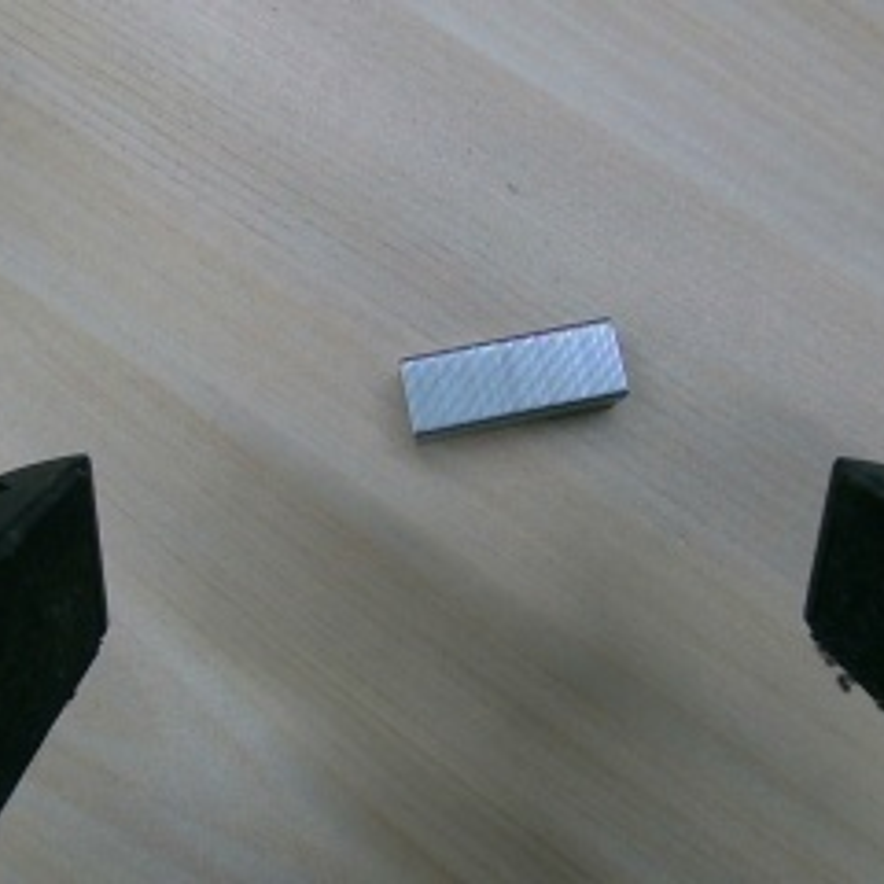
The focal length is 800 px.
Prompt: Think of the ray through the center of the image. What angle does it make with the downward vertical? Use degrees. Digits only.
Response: 7

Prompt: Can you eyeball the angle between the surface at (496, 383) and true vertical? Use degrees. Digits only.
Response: 89

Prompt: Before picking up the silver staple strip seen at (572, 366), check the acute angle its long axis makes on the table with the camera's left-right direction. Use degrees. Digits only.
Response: 11

